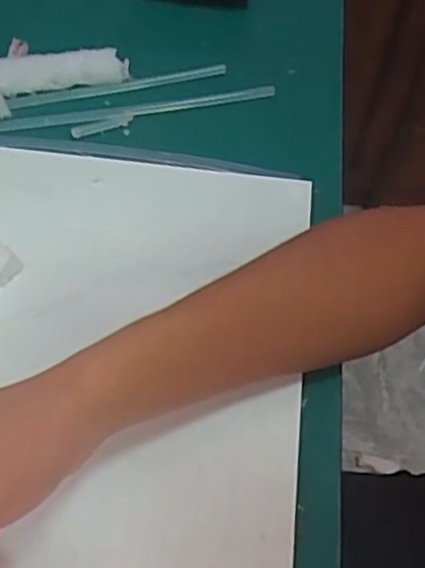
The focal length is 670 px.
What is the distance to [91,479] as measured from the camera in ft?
1.204

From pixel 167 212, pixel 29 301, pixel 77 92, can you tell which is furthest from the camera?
pixel 77 92

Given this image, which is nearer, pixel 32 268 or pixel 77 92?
pixel 32 268

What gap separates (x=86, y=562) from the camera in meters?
0.341

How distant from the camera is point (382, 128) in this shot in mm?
1131

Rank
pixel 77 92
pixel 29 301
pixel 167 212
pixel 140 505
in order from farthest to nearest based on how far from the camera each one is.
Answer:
pixel 77 92 → pixel 167 212 → pixel 29 301 → pixel 140 505

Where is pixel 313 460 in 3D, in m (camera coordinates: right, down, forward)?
(0.056, 0.098, 0.384)

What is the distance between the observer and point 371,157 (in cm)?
118.8

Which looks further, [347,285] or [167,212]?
[167,212]

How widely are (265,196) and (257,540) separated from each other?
223 mm

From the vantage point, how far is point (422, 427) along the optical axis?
118.6 centimetres

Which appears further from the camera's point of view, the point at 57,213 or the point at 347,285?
the point at 57,213

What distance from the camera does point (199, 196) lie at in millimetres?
473

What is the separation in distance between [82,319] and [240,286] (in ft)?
0.377

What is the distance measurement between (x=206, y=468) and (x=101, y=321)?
4.32 inches

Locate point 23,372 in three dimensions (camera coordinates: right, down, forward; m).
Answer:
(-0.111, 0.051, 0.395)

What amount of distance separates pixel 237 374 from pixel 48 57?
1.057 feet

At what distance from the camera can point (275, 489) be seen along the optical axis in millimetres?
372

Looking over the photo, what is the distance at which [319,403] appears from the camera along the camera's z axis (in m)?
0.402

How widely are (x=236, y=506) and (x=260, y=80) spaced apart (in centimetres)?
33.9

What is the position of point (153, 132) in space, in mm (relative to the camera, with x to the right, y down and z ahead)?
(-47, -120, 525)

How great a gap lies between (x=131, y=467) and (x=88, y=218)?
172mm

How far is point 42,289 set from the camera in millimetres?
421
